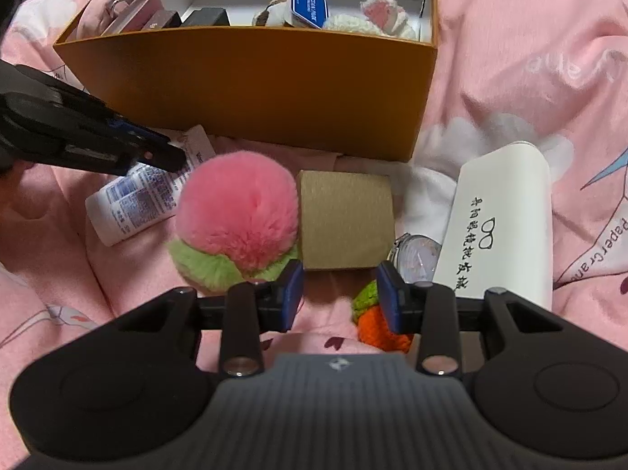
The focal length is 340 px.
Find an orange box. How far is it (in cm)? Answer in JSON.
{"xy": [256, 82], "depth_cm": 20.2}
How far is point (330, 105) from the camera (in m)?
0.21
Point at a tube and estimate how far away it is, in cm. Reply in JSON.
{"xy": [129, 200], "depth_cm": 21.8}
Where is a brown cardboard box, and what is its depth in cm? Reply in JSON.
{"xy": [344, 218], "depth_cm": 20.0}
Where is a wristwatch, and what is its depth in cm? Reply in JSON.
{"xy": [415, 249], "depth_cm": 19.9}
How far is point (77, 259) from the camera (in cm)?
20.2
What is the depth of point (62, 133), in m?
0.12
